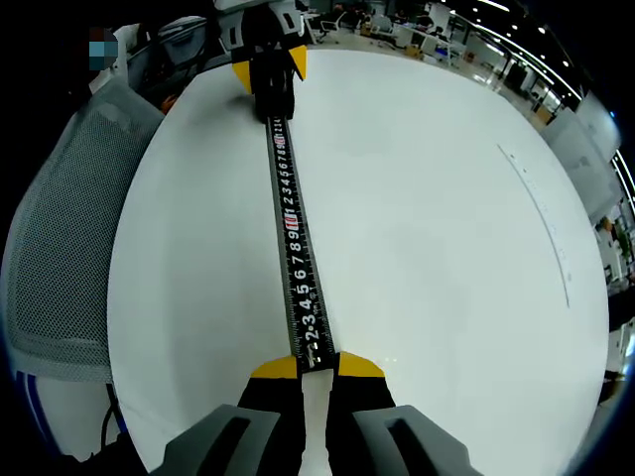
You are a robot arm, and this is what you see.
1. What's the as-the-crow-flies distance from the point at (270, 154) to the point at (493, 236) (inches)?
Around 9.6 in, point to point.
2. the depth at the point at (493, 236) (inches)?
Roughly 6.6 in.
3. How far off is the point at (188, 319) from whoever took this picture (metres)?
Approximately 0.129 m.
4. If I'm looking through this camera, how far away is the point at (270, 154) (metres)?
Looks like 0.180 m.
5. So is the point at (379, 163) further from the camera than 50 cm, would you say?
no
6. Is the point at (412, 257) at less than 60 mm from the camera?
no
